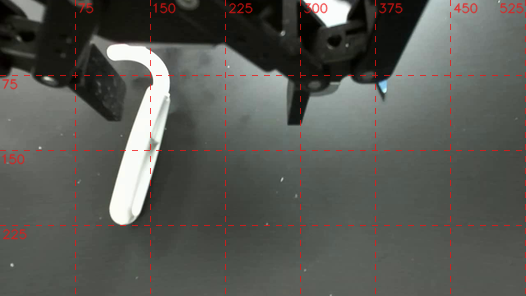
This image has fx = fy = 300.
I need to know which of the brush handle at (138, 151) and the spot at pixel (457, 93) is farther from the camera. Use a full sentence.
Of the brush handle at (138, 151) and the spot at pixel (457, 93), the more remote from the camera is the spot at pixel (457, 93).
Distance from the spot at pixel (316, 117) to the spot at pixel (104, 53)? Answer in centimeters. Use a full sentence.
The 3D distance between the spot at pixel (104, 53) and the spot at pixel (316, 117) comes to 16.8cm.
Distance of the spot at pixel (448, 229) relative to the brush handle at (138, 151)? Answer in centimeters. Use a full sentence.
The real-world distance between the brush handle at (138, 151) and the spot at pixel (448, 229) is approximately 18.1cm.
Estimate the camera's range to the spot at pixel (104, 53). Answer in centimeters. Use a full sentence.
The estimated depth of the spot at pixel (104, 53) from the camera is 23.1cm.
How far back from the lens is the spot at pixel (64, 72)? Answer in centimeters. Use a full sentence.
The distance between the lens and the spot at pixel (64, 72) is 10.3cm.
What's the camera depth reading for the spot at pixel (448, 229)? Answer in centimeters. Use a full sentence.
Seen from the camera, the spot at pixel (448, 229) lies at a depth of 17.1cm.
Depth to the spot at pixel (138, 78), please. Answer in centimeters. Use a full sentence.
Along the camera's viewing axis, the spot at pixel (138, 78) is 22.3cm out.
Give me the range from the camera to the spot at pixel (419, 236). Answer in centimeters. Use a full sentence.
Looking through the camera, the spot at pixel (419, 236) is about 16.9cm away.
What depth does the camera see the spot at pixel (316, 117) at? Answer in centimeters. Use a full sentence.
As far as I can tell, the spot at pixel (316, 117) is 20.6cm from the camera.
